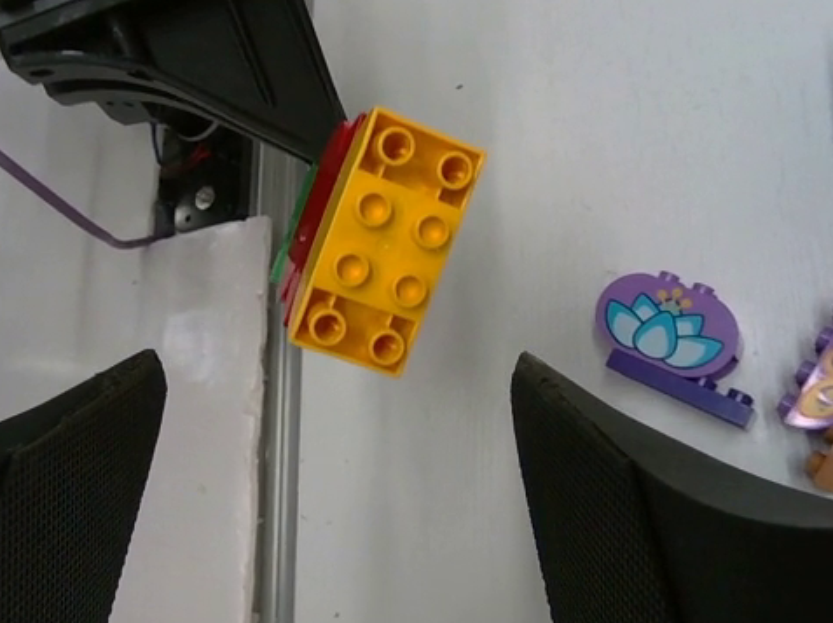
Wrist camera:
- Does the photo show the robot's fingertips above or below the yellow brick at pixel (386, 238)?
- below
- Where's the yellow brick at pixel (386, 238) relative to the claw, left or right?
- right
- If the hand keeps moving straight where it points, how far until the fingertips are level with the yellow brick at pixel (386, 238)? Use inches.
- 1.5 inches
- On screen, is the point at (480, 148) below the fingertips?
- no
